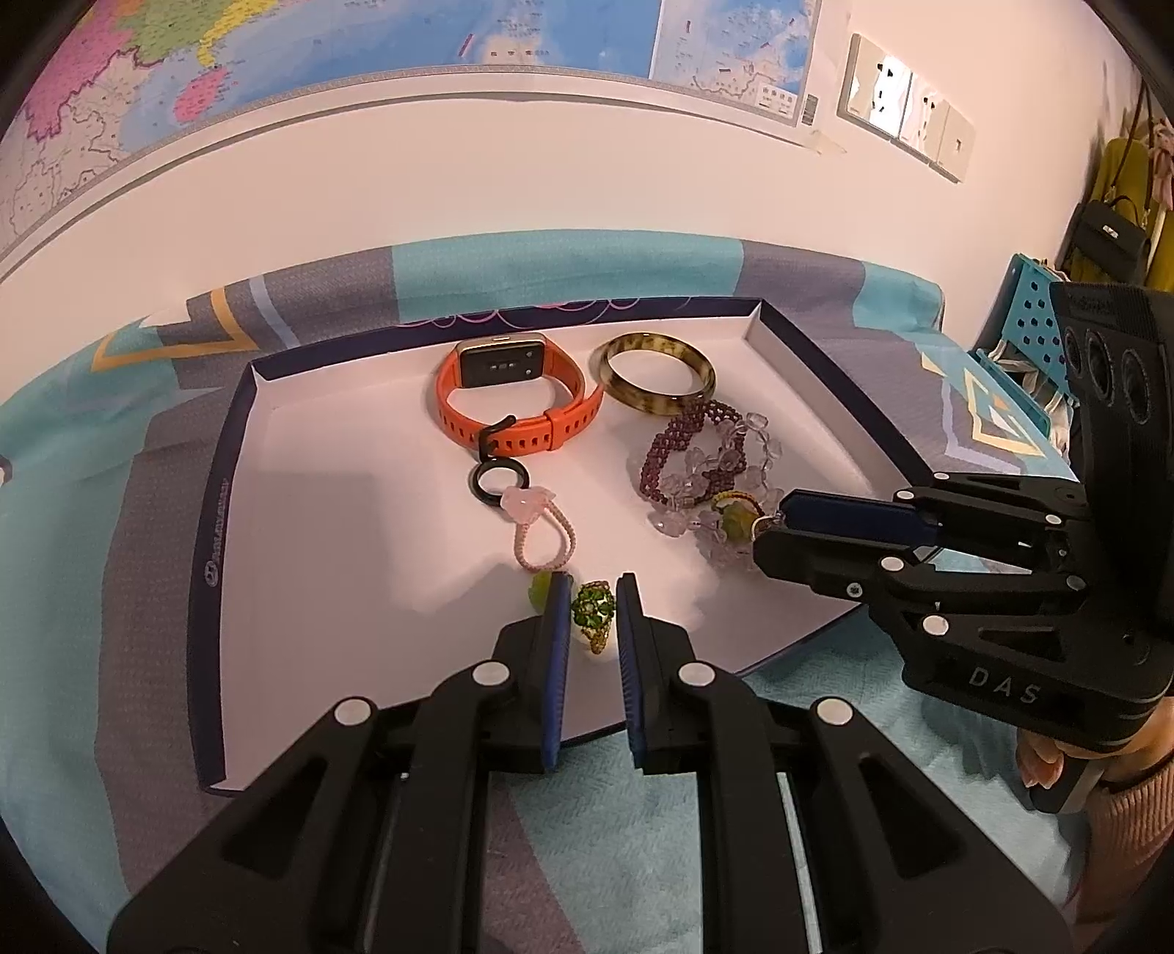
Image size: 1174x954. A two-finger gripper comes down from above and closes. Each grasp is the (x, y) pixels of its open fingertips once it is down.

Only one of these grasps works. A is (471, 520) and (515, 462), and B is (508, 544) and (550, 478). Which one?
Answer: B

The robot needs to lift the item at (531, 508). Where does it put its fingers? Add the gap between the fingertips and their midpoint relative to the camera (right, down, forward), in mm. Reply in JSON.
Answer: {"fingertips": [[473, 510], [605, 517]], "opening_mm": 48, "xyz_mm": [-18, 14, 162]}

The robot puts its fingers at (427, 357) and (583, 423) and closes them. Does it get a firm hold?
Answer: No

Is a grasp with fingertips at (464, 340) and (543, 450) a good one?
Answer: No

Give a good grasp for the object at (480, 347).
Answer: [[416, 410], [621, 414]]

